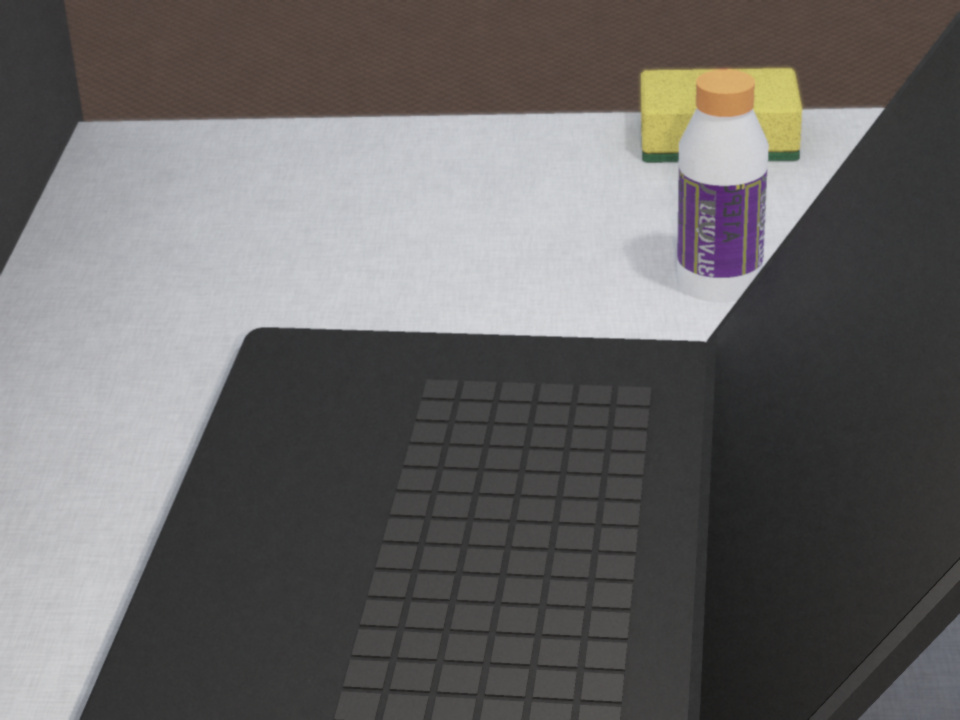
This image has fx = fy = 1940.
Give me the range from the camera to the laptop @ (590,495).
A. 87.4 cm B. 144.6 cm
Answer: A
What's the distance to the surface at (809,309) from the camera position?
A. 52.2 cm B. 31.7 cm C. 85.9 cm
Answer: C
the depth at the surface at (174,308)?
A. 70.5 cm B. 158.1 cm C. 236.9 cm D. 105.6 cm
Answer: D
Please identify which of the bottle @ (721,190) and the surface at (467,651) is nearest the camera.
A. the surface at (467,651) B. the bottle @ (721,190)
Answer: A
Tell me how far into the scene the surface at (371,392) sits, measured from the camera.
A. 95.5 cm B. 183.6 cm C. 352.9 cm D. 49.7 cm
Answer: A
